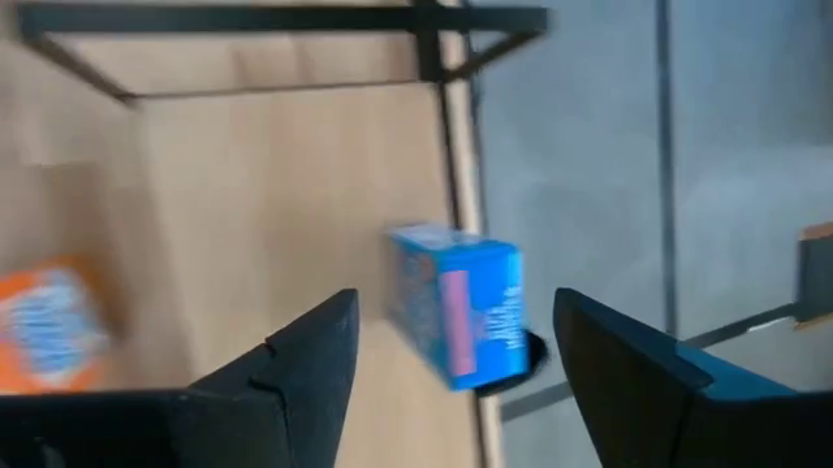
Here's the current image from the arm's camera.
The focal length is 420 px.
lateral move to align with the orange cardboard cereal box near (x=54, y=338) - 8 inches left
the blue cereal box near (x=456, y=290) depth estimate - 8 inches
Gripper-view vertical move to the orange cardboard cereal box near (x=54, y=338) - Down
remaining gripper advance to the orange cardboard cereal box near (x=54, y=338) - 4 inches
